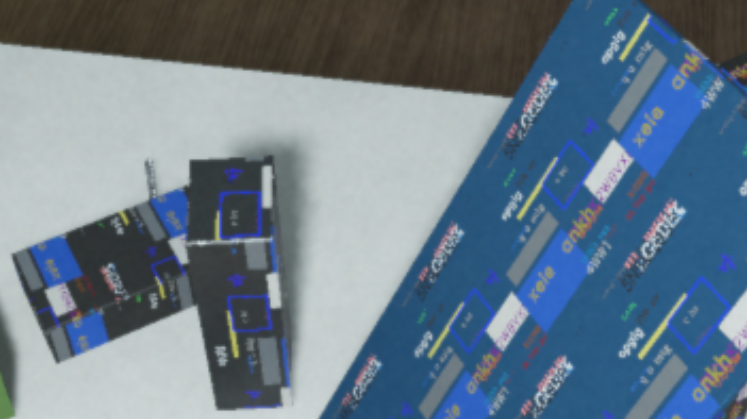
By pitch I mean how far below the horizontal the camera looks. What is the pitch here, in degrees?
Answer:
48°
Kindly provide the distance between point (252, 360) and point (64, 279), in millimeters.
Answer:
97 millimeters
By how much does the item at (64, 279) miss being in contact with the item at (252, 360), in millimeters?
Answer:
16 millimeters
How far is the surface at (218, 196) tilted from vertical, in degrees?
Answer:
90°
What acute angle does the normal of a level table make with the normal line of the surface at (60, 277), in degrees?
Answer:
0°
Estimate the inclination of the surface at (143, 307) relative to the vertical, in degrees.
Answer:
0°
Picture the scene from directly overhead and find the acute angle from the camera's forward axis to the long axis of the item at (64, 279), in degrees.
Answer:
62°
